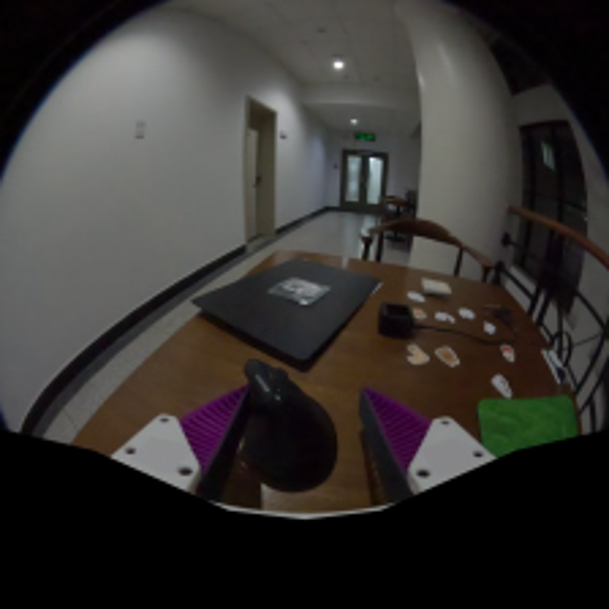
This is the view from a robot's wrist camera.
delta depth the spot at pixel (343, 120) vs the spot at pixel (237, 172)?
About 6.8 feet

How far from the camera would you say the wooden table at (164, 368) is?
About 0.8 feet

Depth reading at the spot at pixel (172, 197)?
About 5.2 feet

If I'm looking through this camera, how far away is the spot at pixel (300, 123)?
About 11.5 feet

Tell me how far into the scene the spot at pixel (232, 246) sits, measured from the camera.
About 8.7 feet

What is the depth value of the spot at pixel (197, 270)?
About 7.0 feet

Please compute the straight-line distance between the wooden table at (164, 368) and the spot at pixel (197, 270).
About 6.9 feet

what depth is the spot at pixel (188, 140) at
About 4.8 feet

